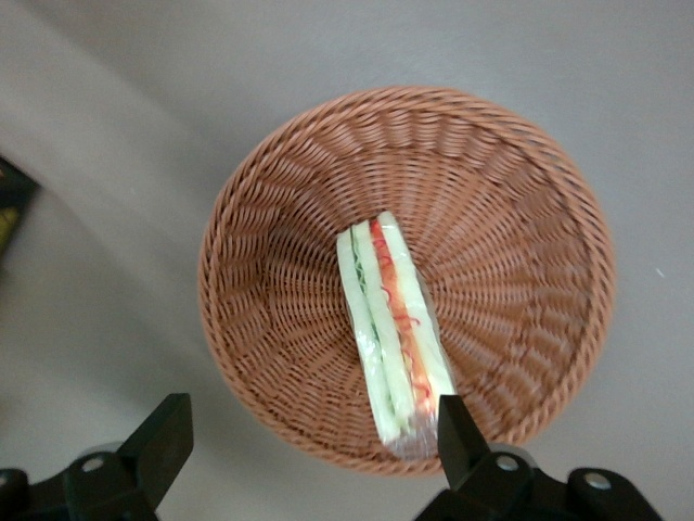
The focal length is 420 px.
I need to center on the basket located at (497, 212). Shift left or right?
A. left B. right
B
Work out whether, in its camera frame, the gripper shifts up or down to point straight at the basket located at (497, 212).
A. down B. up
B
Would moving the gripper 83 millimetres in its pointing direction leave it still before the basket located at (497, 212)?
A. No B. Yes
B
